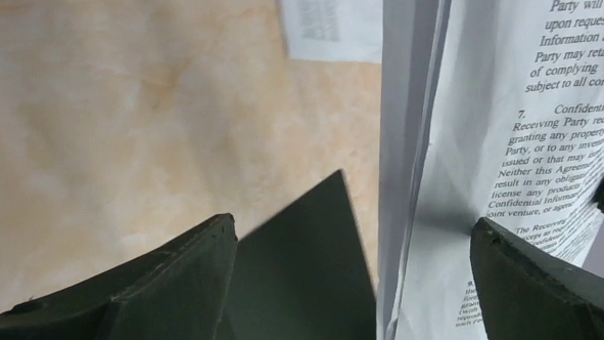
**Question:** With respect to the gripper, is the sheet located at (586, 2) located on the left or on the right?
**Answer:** Right.

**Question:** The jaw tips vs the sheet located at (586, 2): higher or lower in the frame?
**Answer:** Lower.

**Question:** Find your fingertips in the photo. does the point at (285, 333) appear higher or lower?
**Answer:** Lower.

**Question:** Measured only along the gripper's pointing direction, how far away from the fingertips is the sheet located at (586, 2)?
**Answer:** ~2.5 centimeters.

